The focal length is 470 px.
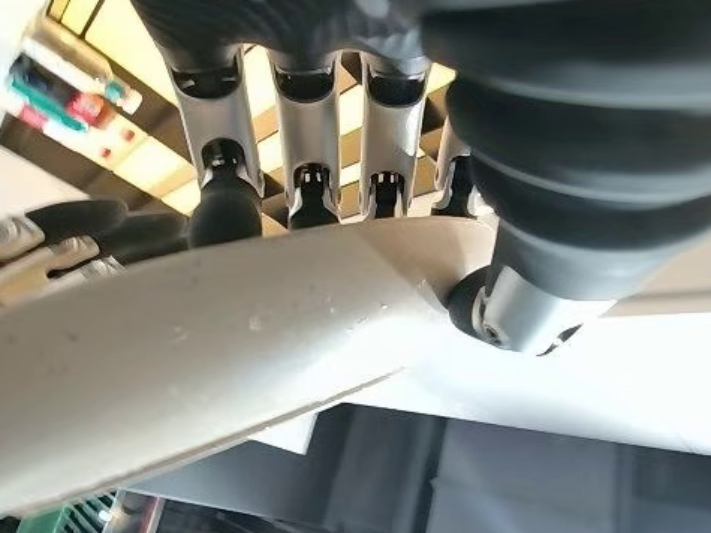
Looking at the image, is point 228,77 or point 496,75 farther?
point 228,77

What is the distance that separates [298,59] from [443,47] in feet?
0.191

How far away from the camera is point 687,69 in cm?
5.3

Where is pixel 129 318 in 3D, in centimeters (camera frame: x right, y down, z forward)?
(-4.6, 1.1, 9.5)

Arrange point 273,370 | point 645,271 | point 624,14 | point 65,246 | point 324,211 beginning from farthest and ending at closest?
point 65,246 > point 324,211 > point 273,370 > point 645,271 > point 624,14

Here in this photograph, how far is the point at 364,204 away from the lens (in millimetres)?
169

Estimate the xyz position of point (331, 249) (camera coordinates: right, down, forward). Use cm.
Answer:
(-0.6, -0.4, 11.4)

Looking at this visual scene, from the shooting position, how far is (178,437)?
0.105 metres

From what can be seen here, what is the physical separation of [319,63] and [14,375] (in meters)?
0.099

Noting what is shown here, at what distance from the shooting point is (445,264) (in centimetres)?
12.3

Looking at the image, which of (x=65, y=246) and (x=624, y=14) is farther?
(x=65, y=246)

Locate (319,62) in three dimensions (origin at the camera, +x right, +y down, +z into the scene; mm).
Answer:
(-9, -52, 121)

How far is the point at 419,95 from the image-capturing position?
0.142 metres

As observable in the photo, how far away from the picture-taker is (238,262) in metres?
0.103

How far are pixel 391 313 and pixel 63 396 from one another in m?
0.072

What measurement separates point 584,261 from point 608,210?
10 mm

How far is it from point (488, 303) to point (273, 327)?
0.050 metres

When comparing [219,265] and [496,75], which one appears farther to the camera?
[219,265]

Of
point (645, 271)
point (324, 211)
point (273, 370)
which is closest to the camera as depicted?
point (645, 271)

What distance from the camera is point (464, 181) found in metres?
0.157

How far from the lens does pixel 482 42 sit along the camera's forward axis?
0.063 metres

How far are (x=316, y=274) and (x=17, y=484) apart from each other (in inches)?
2.95

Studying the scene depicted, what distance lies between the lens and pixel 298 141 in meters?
0.149
